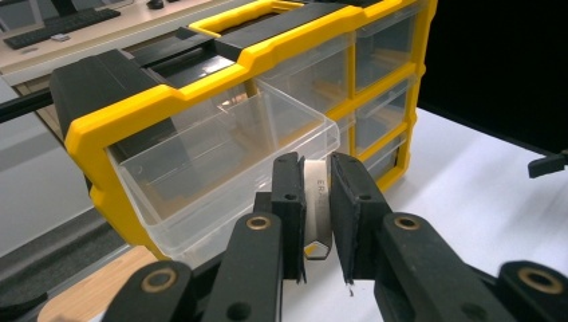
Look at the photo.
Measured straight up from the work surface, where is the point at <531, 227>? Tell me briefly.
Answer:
Measured up from the work surface, the point at <531, 227> is at 0.0 cm.
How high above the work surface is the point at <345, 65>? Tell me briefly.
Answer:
The point at <345, 65> is 25.4 cm above the work surface.
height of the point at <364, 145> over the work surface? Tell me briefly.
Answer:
Measured up from the work surface, the point at <364, 145> is at 12.8 cm.
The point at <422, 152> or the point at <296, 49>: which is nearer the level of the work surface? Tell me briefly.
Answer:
The one that's lower is the point at <422, 152>.
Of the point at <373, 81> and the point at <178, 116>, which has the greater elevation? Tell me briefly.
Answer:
The one that's higher is the point at <178, 116>.
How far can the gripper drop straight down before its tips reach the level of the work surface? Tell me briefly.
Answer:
To bring its tips level with the work surface, the hand must descend 31.2 cm.
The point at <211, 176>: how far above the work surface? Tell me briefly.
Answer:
Relative to the work surface, the height of the point at <211, 176> is 23.3 cm.
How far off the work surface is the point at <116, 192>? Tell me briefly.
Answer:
Relative to the work surface, the height of the point at <116, 192> is 26.2 cm.
